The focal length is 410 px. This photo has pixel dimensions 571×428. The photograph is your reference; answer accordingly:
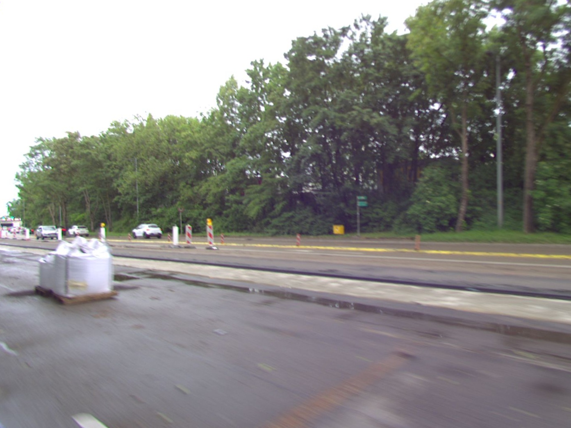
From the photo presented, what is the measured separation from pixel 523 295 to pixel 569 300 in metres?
0.76

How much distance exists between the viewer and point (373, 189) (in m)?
42.5

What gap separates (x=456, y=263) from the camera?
41.6ft

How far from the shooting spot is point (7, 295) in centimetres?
997

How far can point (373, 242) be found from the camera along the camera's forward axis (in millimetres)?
26039

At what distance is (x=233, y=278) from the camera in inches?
468

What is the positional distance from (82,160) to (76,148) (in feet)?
8.18

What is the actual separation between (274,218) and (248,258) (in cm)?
1964

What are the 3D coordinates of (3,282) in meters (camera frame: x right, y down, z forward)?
(-8.11, 1.95, 12.37)

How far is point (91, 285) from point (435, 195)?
2151 centimetres

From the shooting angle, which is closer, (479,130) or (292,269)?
(292,269)

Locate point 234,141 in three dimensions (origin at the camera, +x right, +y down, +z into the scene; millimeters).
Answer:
(-5450, -7587, 44536)

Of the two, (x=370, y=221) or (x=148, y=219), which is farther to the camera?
(x=148, y=219)

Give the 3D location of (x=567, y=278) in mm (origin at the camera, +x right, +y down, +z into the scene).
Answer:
(6327, 1410, 8740)

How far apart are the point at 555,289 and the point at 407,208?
23.4 meters

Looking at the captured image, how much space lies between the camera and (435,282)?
353 inches

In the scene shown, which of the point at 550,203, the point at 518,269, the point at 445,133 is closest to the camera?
the point at 518,269

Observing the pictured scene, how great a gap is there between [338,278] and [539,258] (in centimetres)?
769

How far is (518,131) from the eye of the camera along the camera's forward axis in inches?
967

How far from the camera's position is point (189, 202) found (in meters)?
51.0

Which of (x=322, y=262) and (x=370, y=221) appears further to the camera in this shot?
(x=370, y=221)

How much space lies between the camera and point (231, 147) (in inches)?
1723

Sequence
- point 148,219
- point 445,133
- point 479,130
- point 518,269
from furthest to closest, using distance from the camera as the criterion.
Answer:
1. point 148,219
2. point 445,133
3. point 479,130
4. point 518,269
